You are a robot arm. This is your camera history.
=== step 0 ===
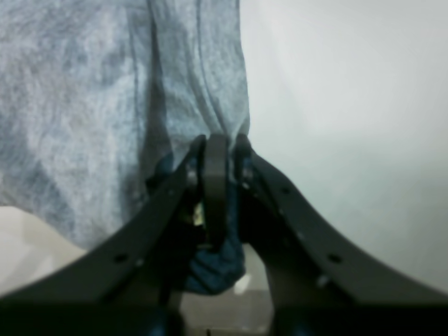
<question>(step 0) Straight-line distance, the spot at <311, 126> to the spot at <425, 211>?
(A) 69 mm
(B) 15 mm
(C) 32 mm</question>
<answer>A</answer>
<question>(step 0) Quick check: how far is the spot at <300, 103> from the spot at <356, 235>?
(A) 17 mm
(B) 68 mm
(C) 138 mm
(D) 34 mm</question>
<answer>B</answer>
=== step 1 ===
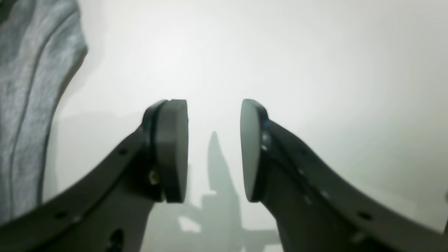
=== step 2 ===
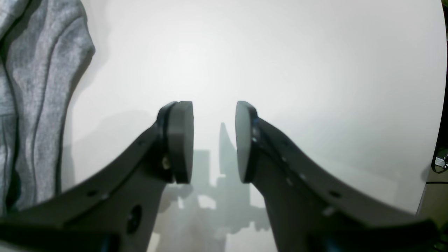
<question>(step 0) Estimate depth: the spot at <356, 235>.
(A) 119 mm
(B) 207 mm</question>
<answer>A</answer>
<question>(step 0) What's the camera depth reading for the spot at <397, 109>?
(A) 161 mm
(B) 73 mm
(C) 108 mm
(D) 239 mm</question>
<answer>C</answer>
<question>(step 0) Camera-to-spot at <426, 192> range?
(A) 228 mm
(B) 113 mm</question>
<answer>B</answer>
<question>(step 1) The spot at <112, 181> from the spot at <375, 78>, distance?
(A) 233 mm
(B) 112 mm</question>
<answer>A</answer>
